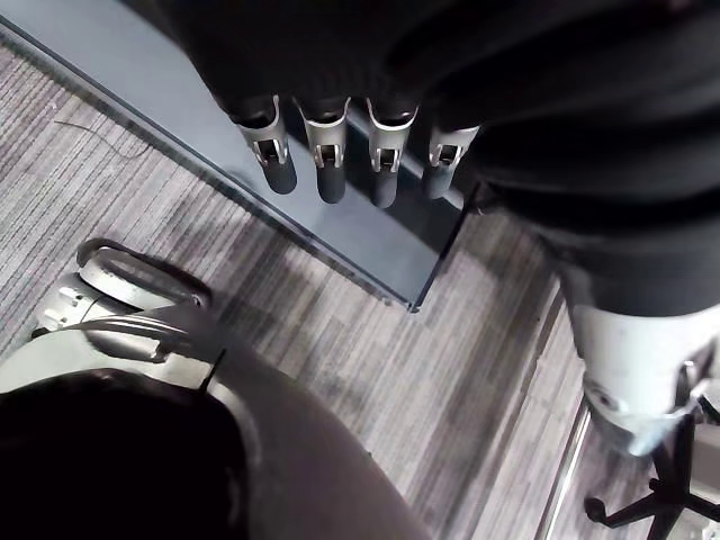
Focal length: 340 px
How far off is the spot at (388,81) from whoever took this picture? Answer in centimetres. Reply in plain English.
Its depth is about 6.9 cm.

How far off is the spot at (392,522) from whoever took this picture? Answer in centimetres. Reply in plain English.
Its depth is about 13.1 cm.

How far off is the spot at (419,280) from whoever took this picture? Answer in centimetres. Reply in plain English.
Its depth is about 57.0 cm.

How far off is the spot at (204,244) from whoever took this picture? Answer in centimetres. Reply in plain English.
Its depth is about 56.0 cm.

